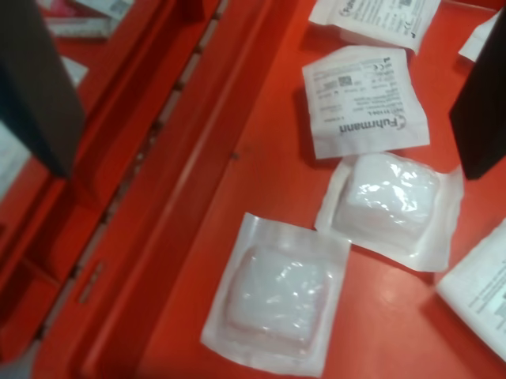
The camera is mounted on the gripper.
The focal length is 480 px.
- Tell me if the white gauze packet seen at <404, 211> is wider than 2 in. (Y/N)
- Y
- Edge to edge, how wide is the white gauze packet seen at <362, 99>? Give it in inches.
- ~2.7 in
